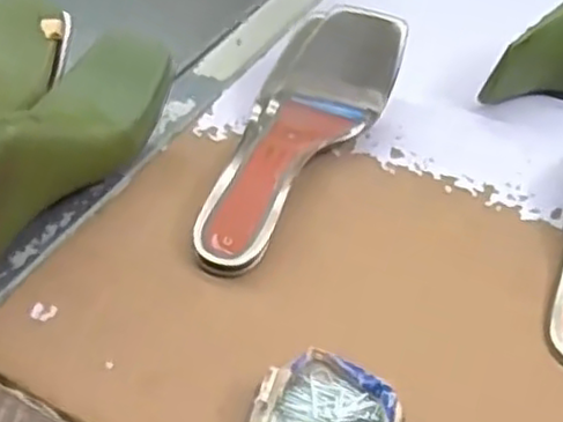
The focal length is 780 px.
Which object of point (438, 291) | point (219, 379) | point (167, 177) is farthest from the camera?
point (167, 177)

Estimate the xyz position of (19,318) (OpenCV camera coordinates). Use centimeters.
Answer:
(-16.0, 6.5, 47.9)

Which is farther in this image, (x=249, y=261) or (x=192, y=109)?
(x=192, y=109)

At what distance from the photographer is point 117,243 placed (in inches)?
20.68

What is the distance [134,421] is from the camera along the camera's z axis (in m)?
0.433

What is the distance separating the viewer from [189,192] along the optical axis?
0.561m

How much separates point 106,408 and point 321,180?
0.223 m

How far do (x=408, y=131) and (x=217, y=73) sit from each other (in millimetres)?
169

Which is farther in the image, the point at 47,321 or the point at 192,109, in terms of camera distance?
the point at 192,109

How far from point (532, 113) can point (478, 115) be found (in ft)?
0.148

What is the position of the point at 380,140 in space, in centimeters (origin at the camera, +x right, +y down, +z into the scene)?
(7.7, -5.5, 60.5)

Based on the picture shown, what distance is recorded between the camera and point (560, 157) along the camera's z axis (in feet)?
1.956

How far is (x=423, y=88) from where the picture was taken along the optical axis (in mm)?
647

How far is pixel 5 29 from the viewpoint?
1.902ft

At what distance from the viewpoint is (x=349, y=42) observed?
1.915ft

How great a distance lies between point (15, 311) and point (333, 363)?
19.8 cm

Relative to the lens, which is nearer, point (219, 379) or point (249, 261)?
point (219, 379)

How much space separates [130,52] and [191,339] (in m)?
0.227

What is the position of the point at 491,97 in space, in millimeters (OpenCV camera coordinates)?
(172, -93, 632)

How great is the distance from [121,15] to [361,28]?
3.622 feet

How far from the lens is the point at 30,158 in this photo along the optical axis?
1.541 feet

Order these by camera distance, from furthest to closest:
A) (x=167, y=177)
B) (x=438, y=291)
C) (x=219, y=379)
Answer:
1. (x=167, y=177)
2. (x=438, y=291)
3. (x=219, y=379)

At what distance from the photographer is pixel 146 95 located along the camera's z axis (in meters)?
0.546
